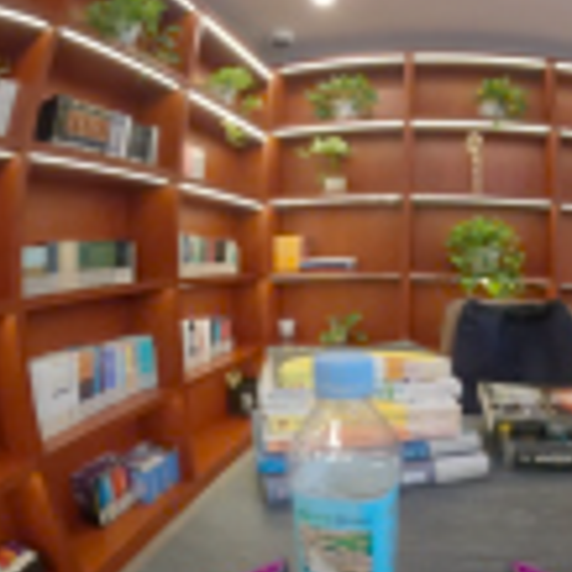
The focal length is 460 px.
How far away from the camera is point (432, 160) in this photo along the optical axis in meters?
2.511

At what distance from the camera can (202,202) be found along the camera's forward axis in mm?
2519

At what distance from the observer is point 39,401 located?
1301 mm

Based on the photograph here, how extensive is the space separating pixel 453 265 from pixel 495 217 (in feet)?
1.215

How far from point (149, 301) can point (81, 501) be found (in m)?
0.869

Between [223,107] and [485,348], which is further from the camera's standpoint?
[223,107]

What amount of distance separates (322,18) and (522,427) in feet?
8.238

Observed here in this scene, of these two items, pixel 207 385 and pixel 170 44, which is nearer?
pixel 170 44

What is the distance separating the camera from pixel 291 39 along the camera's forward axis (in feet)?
8.301

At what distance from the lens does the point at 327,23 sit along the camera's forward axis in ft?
7.646

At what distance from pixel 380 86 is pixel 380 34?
35.2 centimetres

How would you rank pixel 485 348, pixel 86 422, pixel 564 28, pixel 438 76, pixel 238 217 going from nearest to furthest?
pixel 485 348 < pixel 86 422 < pixel 564 28 < pixel 438 76 < pixel 238 217

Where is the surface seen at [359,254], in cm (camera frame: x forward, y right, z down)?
(270.2, 42.5, -19.1)

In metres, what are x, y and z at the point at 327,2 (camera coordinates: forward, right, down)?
(2.107, 0.108, -1.548)

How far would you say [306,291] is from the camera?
9.246 ft

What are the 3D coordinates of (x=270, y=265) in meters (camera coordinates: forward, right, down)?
(2.755, -0.099, -0.128)

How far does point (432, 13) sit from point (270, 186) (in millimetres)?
1377

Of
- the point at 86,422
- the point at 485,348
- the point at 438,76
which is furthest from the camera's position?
the point at 438,76

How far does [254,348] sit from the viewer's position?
274.3cm

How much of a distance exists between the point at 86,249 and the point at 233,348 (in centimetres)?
134.2

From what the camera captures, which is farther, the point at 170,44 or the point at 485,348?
the point at 170,44

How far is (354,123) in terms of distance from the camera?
2468 mm

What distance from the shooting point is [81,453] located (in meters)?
1.628
